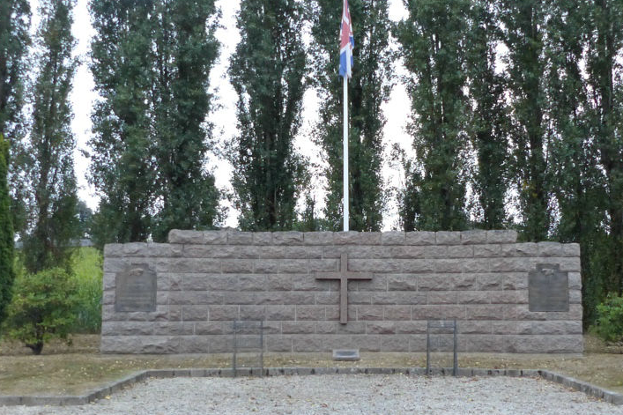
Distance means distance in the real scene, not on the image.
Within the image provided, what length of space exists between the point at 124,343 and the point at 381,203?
24.5 feet

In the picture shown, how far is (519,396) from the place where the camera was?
333 inches

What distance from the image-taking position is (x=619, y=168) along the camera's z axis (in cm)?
1669

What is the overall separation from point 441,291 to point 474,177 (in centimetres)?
585

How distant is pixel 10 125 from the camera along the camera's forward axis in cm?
1795

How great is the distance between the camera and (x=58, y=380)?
8986 millimetres

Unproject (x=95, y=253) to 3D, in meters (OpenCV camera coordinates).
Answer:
(-5.58, 1.19, 19.89)

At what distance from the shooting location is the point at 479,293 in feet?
40.8

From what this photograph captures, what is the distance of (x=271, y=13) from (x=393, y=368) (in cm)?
1084

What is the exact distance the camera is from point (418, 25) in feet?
58.2

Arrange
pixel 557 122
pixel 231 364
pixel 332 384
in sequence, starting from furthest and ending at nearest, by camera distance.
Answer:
pixel 557 122 → pixel 231 364 → pixel 332 384

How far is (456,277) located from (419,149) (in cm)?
566

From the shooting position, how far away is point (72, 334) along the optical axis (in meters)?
15.7

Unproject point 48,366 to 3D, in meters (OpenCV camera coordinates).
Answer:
(-3.62, 2.18, 10.60)

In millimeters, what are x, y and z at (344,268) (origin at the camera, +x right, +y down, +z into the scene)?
(540, 1004, 12564)

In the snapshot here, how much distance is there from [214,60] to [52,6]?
4245mm

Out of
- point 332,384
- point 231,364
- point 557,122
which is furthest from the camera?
point 557,122

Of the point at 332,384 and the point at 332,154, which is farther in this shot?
the point at 332,154

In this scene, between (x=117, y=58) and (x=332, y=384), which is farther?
(x=117, y=58)

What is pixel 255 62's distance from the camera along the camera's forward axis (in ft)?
59.5

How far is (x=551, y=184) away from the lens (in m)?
17.1

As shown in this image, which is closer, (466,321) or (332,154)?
(466,321)

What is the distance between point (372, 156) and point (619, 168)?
549cm
